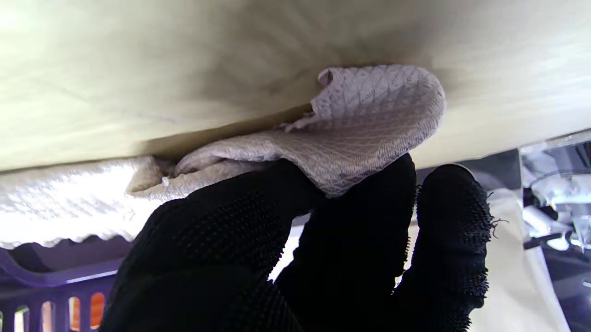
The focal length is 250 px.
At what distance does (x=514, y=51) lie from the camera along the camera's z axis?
0.081 metres

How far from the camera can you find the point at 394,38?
0.063 metres

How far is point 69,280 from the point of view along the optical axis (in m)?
0.223

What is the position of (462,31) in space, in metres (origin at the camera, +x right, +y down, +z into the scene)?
(0.046, -0.037, 0.065)

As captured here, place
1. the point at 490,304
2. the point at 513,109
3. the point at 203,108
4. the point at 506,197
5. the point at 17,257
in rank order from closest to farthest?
the point at 203,108, the point at 513,109, the point at 17,257, the point at 490,304, the point at 506,197

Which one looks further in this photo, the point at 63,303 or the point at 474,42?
the point at 63,303

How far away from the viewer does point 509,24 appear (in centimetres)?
6.6

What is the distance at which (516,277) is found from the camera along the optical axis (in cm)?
60.3

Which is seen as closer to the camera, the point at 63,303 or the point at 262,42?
the point at 262,42

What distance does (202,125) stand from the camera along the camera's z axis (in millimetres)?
93

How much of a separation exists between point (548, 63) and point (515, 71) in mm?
12

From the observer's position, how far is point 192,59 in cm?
5.7

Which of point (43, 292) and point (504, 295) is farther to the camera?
point (504, 295)

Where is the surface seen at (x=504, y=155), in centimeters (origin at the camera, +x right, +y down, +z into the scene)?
(57.1, -4.2, 65.8)

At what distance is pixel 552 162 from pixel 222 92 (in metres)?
1.976

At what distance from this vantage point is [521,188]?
662 mm

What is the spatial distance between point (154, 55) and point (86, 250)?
0.888ft

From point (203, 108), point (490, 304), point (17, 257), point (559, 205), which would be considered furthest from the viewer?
point (559, 205)

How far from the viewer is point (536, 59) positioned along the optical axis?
9.0 cm

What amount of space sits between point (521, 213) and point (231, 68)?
2.868 ft

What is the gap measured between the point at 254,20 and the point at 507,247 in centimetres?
83.4

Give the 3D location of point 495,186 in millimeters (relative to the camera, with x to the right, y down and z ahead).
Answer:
(551, 41, 664)

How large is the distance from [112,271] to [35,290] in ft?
0.242
